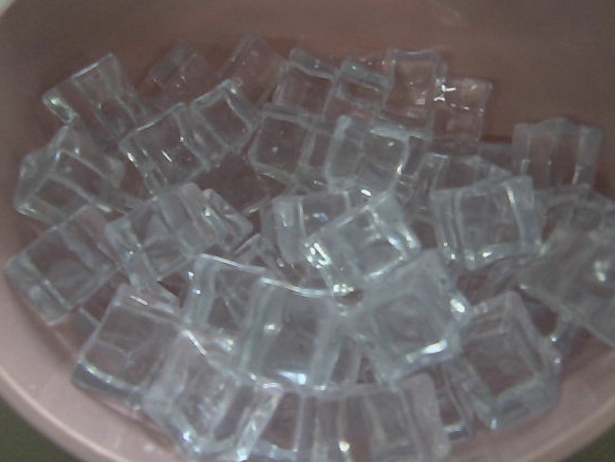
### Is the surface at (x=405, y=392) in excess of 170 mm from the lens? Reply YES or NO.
NO.

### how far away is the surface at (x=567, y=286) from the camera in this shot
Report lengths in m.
0.133 m.

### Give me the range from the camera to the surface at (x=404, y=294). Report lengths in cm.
13.3 cm.

